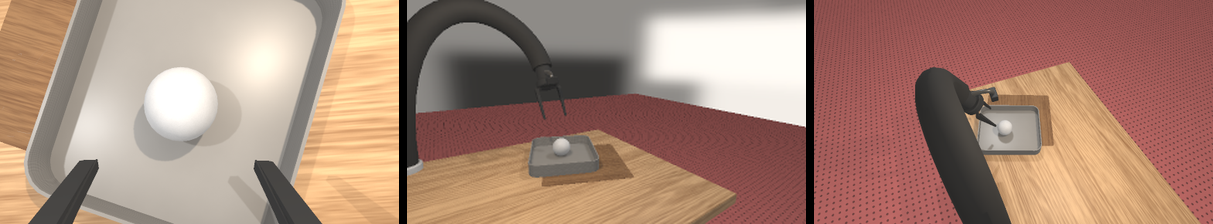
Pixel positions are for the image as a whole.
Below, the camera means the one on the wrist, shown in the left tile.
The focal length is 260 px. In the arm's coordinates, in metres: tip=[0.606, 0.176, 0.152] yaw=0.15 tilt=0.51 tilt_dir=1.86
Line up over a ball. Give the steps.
Ball: at (180, 103)
Spot straight below the gripper: (186, 156)
Error right in the picture ≈ -0.002 m
Error up in the picture ≈ 0.039 m
Picture right, in the arm's axes = (cos(yaw), sin(yaw)) = (cos(0.15), sin(0.15)) = (0.989, 0.149)
Picture up, in the arm's axes = (-sin(yaw), cos(yaw)) = (-0.149, 0.989)
Move = error right × picture right + error up × picture up = -0.002 × (0.989, 0.149) + 0.039 × (-0.149, 0.989) = (-0.008, 0.038) m
New position = tip + move = (0.606, 0.176) + (-0.008, 0.038) = (0.598, 0.214) m
Length of the move = √((-0.008)² + 0.038²) = 0.039 m
Lined up to begin with (within 0.02 m)? 0.039 ≥ 0.02, so no
